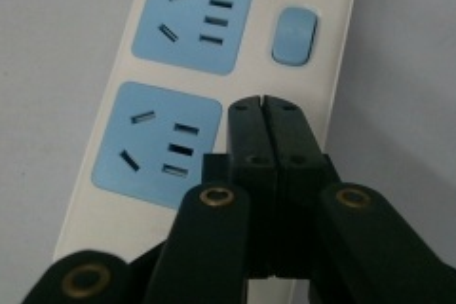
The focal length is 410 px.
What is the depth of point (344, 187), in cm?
7.3
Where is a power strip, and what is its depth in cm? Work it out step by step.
Location: (240, 21)
Opposite edges: (124, 37), (331, 99)
Span in the image = sqrt((331 - 124)**2 + (99 - 37)**2) = 216 px
Real span ~ 6.8 cm
Depth = focal length * real span / span in the image = 410 * 6.8 / 216 = 12.9 cm
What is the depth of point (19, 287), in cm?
15.1
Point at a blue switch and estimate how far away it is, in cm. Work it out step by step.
Location: (297, 18)
Opposite edges: (288, 63), (299, 9)
Span in the image = sqrt((299 - 288)**2 + (63 - 9)**2) = 55 px
Real span ~ 1.8 cm
Depth = focal length * real span / span in the image = 410 * 1.8 / 55 = 13.4 cm
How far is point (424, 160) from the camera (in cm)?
14.1
